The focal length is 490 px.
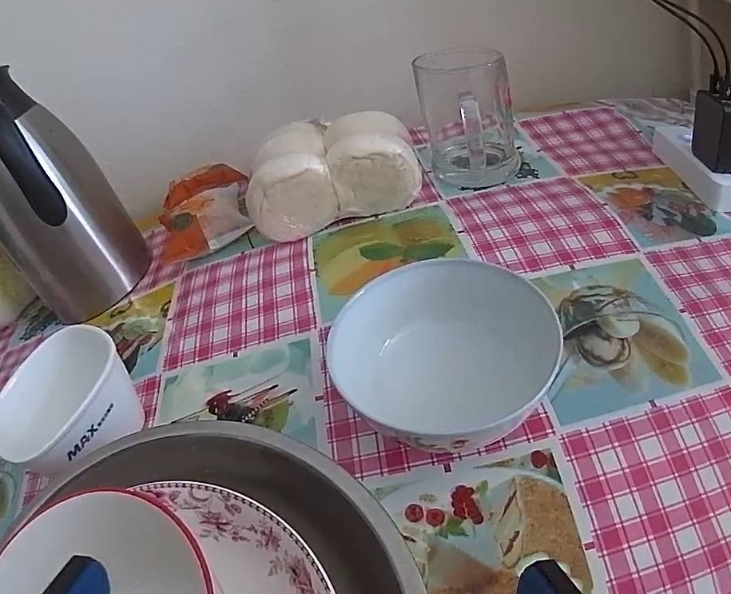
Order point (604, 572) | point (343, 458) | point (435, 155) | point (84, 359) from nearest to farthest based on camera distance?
point (604, 572) < point (343, 458) < point (84, 359) < point (435, 155)

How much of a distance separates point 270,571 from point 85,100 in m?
0.574

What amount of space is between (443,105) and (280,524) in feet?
1.154

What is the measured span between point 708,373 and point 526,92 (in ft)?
1.515

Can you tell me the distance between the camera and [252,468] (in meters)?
0.203

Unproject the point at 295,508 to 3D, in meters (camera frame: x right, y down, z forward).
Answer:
(-0.028, 0.085, 0.184)

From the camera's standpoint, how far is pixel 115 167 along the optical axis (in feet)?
1.847

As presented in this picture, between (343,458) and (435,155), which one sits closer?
(343,458)

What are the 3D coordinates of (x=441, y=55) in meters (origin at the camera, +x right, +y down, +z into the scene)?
(0.076, -0.234, 0.427)

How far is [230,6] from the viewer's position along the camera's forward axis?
479 mm

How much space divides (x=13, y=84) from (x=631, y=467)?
55.7cm

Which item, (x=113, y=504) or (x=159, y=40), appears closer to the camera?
(x=113, y=504)

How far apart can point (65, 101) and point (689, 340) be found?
0.665 metres

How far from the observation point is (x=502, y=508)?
21.6 cm

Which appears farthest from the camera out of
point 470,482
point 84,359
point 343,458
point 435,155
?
point 435,155

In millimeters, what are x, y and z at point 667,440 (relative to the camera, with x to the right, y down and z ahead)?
(164, 65, 219)

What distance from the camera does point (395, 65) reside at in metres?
0.554

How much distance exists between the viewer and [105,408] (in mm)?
265

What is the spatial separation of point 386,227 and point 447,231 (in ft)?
0.179

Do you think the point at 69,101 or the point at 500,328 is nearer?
the point at 500,328

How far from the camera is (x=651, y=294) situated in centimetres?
29.7

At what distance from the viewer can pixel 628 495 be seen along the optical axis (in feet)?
0.668

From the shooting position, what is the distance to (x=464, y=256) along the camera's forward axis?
35.8 cm
